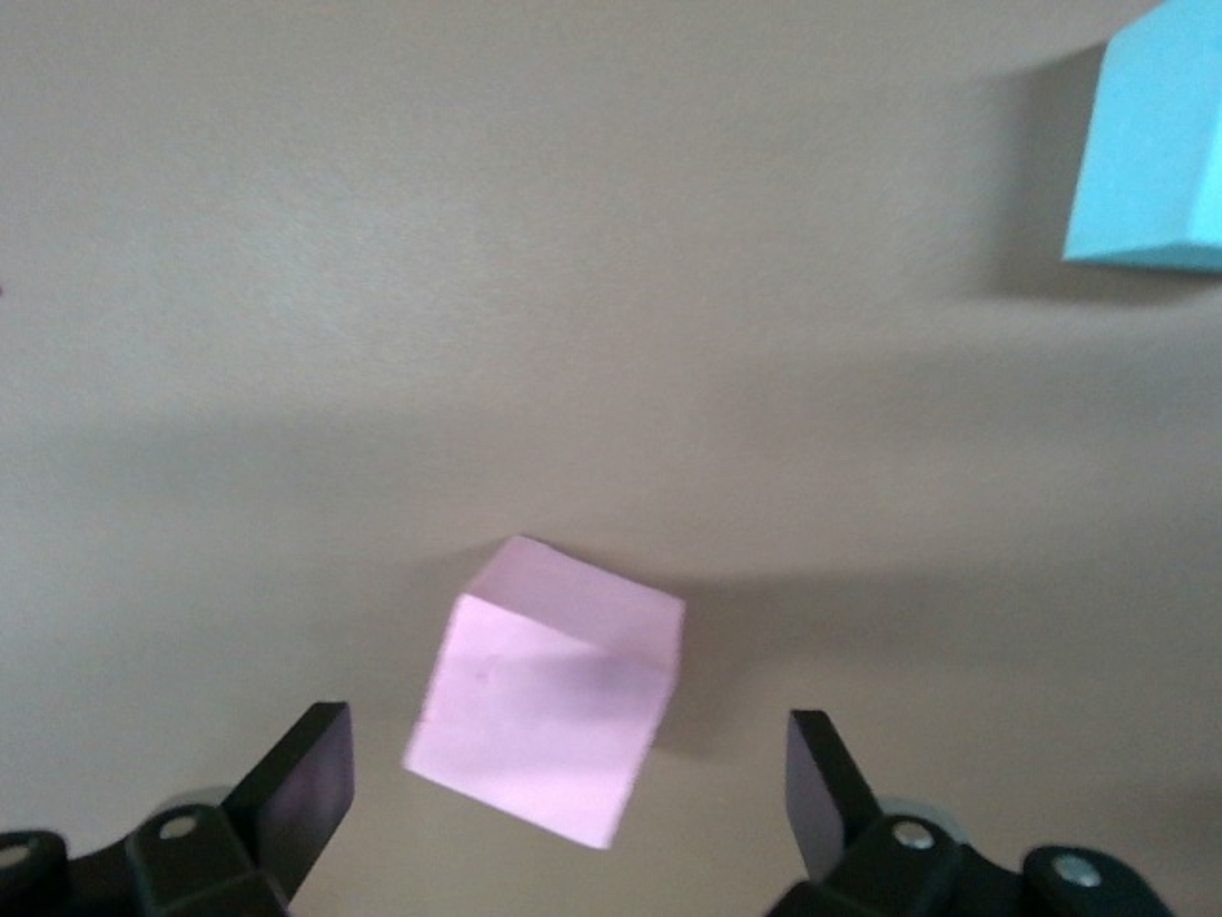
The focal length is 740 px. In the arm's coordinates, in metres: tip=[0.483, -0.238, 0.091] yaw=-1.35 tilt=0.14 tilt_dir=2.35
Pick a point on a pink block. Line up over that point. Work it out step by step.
Pink block: at (550, 711)
Spot straight below the gripper: (595, 673)
Offset right in the image ≈ -0.013 m
Offset up in the image ≈ -0.011 m
Image right, in the arm's axes = (cos(yaw), sin(yaw)) = (cos(-1.35), sin(-1.35)) = (0.219, -0.976)
Image up, in the arm's axes = (-sin(yaw), cos(yaw)) = (0.976, 0.219)
Move = offset right × image right + offset up × image up = -0.013 × (0.219, -0.976) + (-0.011) × (0.976, 0.219) = (-0.014, 0.010) m
Goal = tip + move = (0.483, -0.238) + (-0.014, 0.010) = (0.469, -0.228) m
Distance to move = √((-0.014)² + 0.010²) = 0.017 m
Lined up to begin with (within 0.02 m)? 0.017 < 0.02, so yes
